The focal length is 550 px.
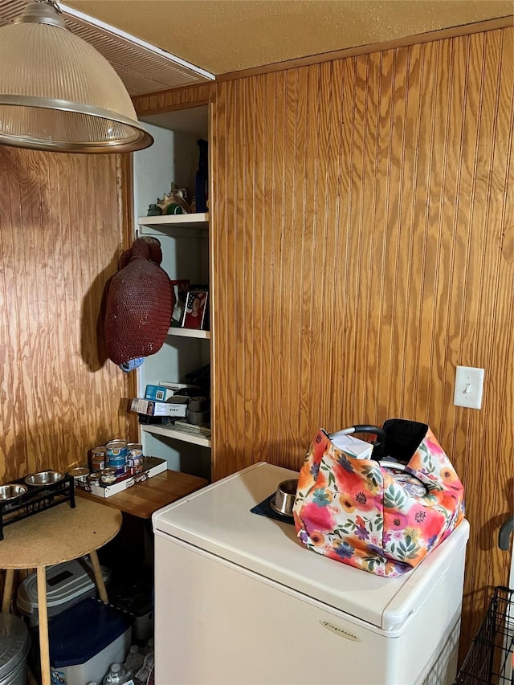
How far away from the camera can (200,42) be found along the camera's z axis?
1575mm

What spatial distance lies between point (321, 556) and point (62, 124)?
3.76 feet

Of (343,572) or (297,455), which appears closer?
(343,572)

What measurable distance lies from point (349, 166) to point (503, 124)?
0.43m

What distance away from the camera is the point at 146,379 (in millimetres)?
2316

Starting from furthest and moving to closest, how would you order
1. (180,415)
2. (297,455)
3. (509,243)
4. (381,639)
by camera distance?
(180,415) > (297,455) > (509,243) > (381,639)

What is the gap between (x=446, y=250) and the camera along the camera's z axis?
1526 mm

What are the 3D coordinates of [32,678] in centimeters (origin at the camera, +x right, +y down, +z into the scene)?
(-76, 113, 185)

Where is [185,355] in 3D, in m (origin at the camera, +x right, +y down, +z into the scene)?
(-0.32, 0.06, 2.49)

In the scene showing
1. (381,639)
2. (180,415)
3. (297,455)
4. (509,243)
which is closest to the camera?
(381,639)

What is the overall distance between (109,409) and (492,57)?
1783 mm

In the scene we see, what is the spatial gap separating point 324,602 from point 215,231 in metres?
1.26

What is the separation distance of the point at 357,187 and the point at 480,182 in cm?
35

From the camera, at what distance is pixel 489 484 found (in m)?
1.53

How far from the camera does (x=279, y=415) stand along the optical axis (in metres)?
1.88

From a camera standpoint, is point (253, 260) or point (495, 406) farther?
point (253, 260)

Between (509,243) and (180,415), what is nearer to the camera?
(509,243)

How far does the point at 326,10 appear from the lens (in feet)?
4.47

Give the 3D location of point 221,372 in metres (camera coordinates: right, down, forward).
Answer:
(-0.13, 0.11, 2.00)

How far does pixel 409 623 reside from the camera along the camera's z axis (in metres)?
1.14

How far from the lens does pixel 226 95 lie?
186cm

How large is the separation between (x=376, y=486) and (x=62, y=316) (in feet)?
4.47

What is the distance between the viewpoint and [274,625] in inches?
49.7
